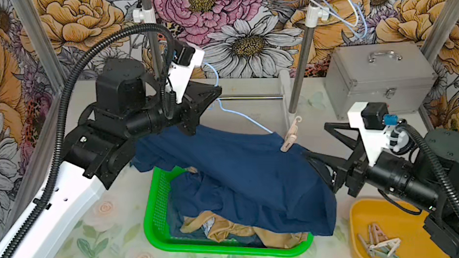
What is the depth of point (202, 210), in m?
0.82
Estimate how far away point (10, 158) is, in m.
0.99
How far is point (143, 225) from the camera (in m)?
0.82
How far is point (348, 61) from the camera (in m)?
1.07
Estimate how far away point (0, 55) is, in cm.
94.7
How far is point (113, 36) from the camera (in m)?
0.43
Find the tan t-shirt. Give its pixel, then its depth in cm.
(217, 230), 80.4 cm
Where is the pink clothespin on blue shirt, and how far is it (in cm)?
(377, 234), 88.7 cm
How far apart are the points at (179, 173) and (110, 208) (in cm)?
21.8
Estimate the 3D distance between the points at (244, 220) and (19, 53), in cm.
76.7
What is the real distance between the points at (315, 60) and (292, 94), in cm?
25.0
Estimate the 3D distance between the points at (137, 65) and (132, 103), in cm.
5.5
